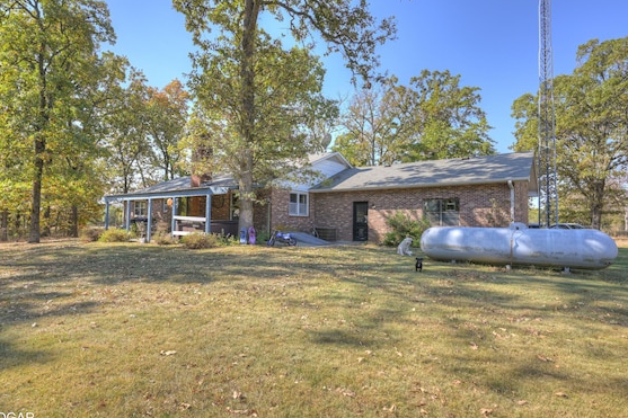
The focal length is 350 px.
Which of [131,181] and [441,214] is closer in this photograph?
[441,214]

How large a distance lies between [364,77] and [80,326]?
530 inches

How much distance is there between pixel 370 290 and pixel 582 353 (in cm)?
344

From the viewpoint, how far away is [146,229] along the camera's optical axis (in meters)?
19.4

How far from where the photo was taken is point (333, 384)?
320 cm

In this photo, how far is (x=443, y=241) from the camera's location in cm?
1027

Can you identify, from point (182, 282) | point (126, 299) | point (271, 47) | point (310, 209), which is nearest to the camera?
point (126, 299)

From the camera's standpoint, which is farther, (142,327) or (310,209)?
(310,209)

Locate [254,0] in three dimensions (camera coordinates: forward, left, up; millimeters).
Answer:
(14542, 2491, 8697)

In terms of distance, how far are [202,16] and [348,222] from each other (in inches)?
465

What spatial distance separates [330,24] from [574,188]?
2689 centimetres

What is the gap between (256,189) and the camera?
17.0m

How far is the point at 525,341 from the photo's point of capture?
4.28 m

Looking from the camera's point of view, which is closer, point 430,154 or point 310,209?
point 310,209

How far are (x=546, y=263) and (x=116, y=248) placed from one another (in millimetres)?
14790

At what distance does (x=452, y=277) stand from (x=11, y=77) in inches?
830

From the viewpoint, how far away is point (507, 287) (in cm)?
721

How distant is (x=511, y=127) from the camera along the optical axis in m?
33.7

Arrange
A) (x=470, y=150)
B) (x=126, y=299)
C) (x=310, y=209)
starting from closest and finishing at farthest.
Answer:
1. (x=126, y=299)
2. (x=310, y=209)
3. (x=470, y=150)

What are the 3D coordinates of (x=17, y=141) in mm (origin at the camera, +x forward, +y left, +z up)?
(16956, 14295, 3270)

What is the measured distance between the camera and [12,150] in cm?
1722

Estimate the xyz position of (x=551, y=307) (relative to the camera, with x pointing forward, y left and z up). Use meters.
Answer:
(5.84, -3.87, -1.59)

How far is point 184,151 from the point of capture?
16325 millimetres
